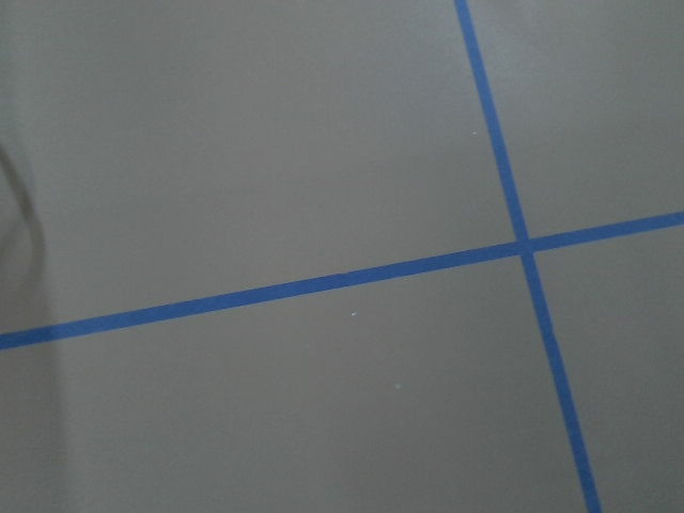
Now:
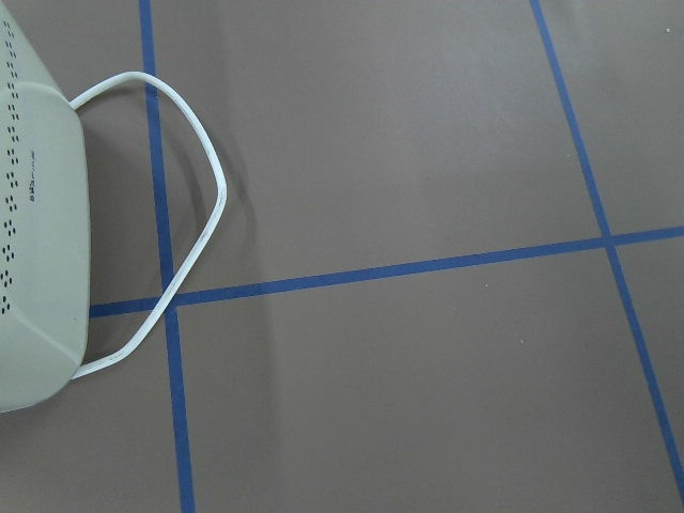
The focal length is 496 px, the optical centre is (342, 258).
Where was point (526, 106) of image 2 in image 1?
[420, 68]
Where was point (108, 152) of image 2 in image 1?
out of view
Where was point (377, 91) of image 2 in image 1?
[215, 59]
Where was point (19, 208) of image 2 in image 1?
out of view
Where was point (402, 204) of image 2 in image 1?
[243, 211]
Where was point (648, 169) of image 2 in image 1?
[586, 145]
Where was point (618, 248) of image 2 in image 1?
[537, 255]
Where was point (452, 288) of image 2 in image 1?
[306, 320]
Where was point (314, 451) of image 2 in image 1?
out of view
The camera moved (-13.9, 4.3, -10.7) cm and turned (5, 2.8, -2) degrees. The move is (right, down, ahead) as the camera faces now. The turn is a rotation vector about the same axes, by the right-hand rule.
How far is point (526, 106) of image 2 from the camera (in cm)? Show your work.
Same point in image 1: (420, 68)
Lens distortion: small
Corrected for the turn = (420, 68) rotated by (-5, -2.8, 2) degrees = (399, 120)
Disparity in x = 399 − 526 = -127 px
Pixels from centre = 399 − 342 = 57 px
Depth = (focal length × move right − pixels from centre × move ahead) / disparity = (496 × (-13.9) − 57 × (-10.7)) / (-127) = (-6894.4 − (-609.9)) / (-127) = -6284.5 / (-127) = 49.5 cm
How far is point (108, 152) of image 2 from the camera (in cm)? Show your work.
Same point in image 1: out of view, so can't triangulate
Depth ≈ 42.2 cm
